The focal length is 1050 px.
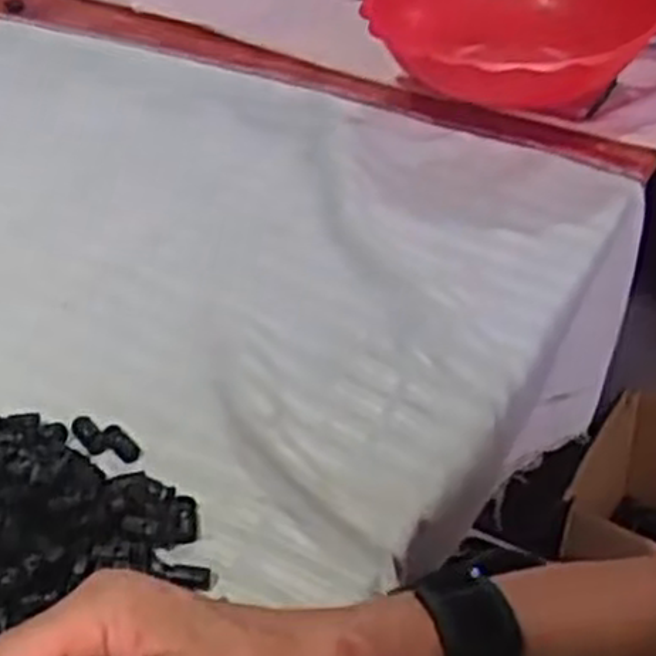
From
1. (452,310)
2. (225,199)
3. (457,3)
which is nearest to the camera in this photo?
(452,310)

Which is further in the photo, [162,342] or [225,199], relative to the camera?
[225,199]

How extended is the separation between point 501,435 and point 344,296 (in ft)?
0.49

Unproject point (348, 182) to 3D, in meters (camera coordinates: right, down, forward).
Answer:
(0.016, -0.114, 0.822)

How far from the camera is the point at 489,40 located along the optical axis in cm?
92.8

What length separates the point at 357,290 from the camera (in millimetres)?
730

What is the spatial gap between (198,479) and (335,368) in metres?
0.12

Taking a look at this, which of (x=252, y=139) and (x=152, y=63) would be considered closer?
(x=252, y=139)

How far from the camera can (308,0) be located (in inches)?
42.04

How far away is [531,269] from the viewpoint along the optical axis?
2.440ft

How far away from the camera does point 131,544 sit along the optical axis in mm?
561

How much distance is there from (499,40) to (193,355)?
0.44 metres

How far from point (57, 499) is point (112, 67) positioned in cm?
54.7

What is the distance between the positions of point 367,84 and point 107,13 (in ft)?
1.15

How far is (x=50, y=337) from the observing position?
2.273 feet

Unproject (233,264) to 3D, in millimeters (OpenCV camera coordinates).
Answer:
(-68, -46, 755)

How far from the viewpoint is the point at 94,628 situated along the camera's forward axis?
34.2 centimetres

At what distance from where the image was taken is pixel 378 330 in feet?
2.30

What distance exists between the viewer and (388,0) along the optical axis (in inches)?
35.46

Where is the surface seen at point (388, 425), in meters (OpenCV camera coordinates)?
(0.036, 0.059, 0.641)

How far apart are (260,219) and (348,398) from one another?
19.9cm

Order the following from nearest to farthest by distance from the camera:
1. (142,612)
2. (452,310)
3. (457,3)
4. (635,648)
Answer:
(142,612) < (635,648) < (452,310) < (457,3)

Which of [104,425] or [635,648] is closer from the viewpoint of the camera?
[635,648]
